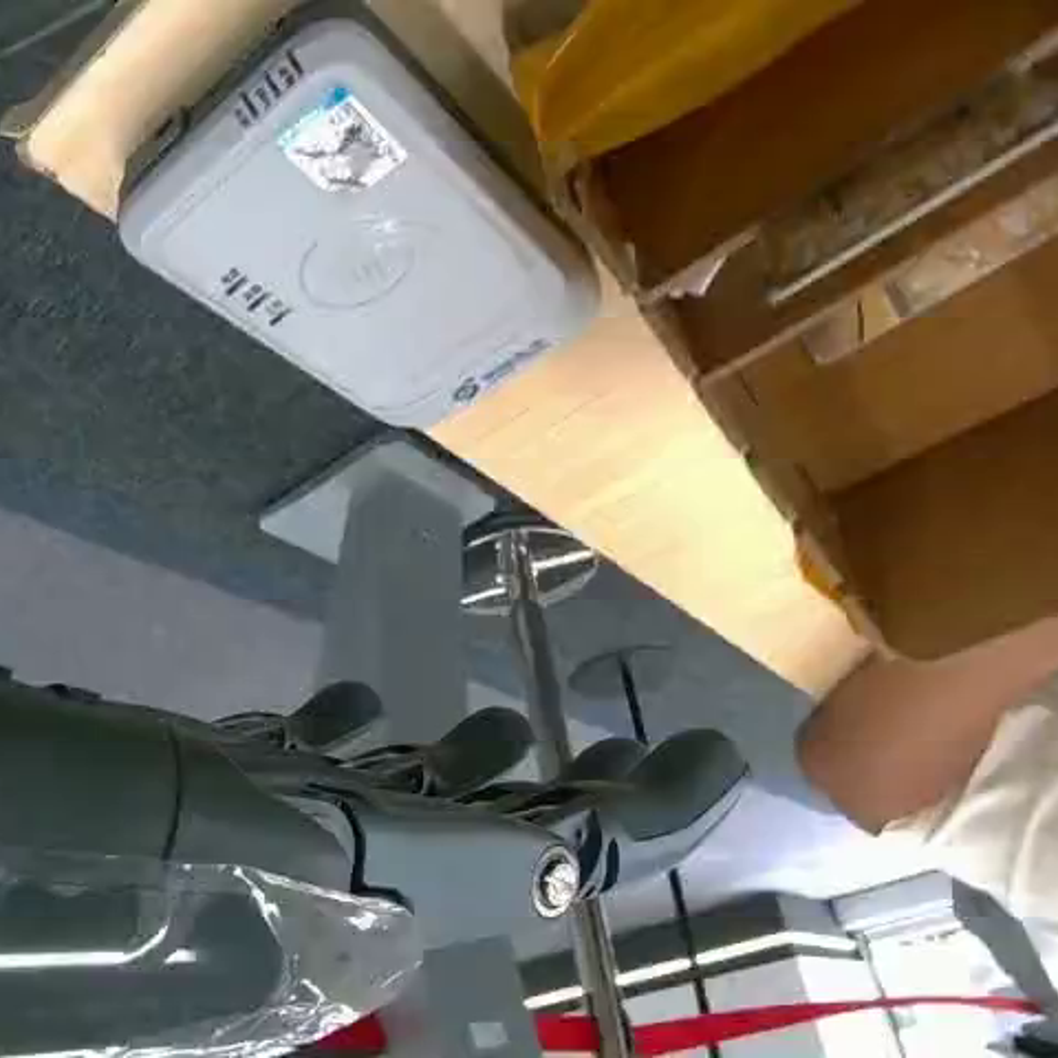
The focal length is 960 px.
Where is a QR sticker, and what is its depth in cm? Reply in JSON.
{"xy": [344, 153], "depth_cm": 23.3}
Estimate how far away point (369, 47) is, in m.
0.22
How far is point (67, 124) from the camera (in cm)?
24.3
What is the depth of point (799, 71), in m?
0.21
